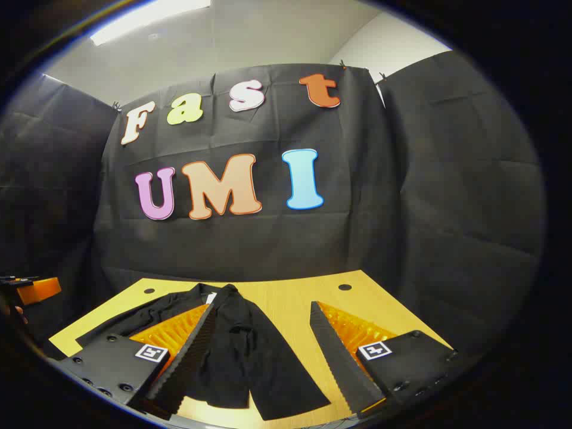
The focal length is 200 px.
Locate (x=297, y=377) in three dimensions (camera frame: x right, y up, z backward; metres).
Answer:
(0.040, -0.367, -0.261)

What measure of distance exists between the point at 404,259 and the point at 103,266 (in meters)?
1.845

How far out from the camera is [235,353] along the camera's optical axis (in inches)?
12.94

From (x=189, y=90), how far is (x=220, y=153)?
56.1 centimetres

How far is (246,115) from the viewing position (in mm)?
833

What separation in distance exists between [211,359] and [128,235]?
0.976m

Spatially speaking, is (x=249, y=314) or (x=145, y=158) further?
(x=145, y=158)

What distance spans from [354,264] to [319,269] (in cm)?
17.5

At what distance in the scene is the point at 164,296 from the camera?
56.4 centimetres

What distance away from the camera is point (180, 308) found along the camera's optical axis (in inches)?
19.79

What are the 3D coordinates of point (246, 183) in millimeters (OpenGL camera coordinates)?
(-169, 161, -854)

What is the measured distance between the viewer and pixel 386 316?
443 mm

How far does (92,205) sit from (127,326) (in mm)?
1016

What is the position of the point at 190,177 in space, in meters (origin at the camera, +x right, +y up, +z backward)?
(-0.442, 0.209, -0.842)

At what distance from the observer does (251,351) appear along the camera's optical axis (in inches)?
13.46

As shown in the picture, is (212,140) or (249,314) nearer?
(249,314)

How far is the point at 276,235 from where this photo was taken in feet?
2.832

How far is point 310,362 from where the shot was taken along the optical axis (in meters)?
0.309

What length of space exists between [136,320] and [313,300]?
0.594m

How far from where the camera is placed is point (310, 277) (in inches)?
30.68

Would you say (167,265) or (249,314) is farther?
(167,265)
